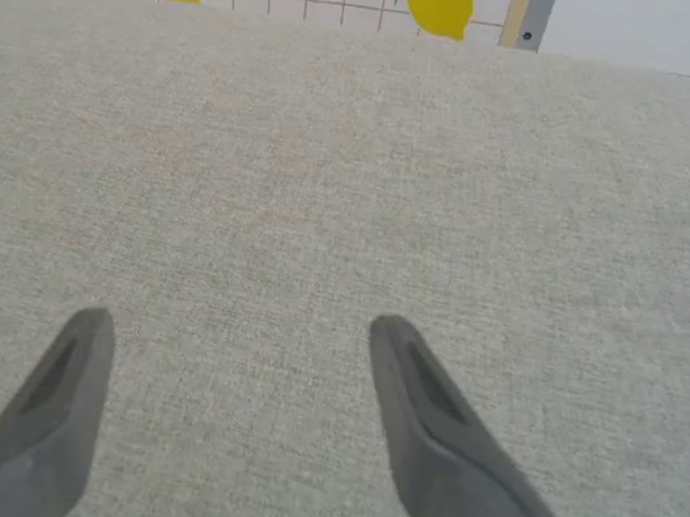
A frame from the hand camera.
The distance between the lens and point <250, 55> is 290 mm.
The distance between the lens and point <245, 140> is 233 mm.
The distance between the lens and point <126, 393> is 148 mm.
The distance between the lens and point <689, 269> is 217 mm.
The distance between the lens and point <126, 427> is 142 mm.
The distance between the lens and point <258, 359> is 161 mm.
